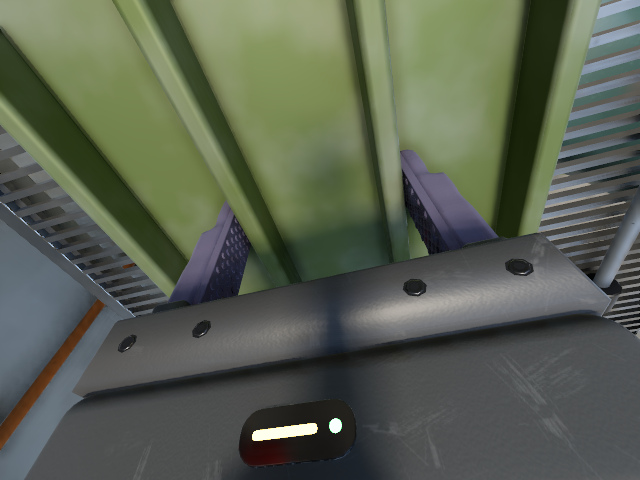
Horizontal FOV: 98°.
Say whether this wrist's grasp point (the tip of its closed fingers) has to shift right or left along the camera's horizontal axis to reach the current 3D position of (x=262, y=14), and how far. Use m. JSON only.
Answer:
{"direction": "left", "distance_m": 0.021}

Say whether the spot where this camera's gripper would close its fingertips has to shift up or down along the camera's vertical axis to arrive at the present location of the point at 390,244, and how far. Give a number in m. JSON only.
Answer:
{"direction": "down", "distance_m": 0.029}

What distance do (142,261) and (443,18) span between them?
176 mm

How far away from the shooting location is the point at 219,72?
0.377 feet

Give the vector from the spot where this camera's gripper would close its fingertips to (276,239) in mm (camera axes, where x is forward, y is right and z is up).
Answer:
(6, -24, -27)

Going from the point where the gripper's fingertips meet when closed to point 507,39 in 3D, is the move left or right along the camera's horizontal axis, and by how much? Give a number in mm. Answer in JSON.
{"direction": "right", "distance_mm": 75}

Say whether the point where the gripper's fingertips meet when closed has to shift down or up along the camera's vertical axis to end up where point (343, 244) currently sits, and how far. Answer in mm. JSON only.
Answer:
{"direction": "down", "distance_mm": 30}

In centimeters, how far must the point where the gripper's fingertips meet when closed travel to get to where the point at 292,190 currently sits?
1.4

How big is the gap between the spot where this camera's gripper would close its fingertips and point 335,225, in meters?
0.026

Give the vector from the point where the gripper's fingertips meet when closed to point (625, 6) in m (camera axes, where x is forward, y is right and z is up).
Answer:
(0.022, 0.190, 0.118)

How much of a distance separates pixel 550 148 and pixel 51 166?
20.4cm

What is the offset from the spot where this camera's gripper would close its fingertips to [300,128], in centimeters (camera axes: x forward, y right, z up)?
(-2.1, -0.9, 2.5)

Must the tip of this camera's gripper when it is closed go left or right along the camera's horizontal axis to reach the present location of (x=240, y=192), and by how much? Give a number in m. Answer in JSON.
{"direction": "left", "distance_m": 0.035}

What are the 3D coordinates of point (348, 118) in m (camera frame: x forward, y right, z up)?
(0.128, 0.013, 0.056)

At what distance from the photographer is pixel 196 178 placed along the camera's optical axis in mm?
144

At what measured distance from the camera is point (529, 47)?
10.7 centimetres

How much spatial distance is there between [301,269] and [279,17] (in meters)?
0.133

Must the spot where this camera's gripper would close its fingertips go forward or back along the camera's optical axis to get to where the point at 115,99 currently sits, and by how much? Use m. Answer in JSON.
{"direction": "back", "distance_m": 0.030}

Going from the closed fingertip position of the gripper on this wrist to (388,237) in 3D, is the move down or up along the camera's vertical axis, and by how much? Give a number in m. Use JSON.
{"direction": "down", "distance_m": 0.025}

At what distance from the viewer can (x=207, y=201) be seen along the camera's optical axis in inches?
6.03
